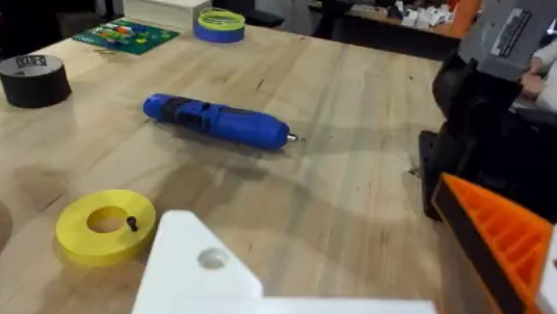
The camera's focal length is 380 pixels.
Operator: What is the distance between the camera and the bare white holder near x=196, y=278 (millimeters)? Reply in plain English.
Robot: Close to 122 mm.
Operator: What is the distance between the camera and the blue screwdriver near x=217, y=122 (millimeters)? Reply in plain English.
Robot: Close to 494 mm.
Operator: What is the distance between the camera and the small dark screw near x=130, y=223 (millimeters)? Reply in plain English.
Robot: Close to 340 mm.
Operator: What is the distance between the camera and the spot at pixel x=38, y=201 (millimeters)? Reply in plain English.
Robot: Close to 380 mm.
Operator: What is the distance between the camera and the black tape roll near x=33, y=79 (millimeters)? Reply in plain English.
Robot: Close to 510 mm.
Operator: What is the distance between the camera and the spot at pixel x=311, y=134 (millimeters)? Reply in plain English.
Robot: Close to 560 mm.
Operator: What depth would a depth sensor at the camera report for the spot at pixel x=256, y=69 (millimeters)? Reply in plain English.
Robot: Maybe 741 mm.
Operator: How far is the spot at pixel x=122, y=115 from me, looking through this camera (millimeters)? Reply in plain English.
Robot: About 538 mm from the camera.
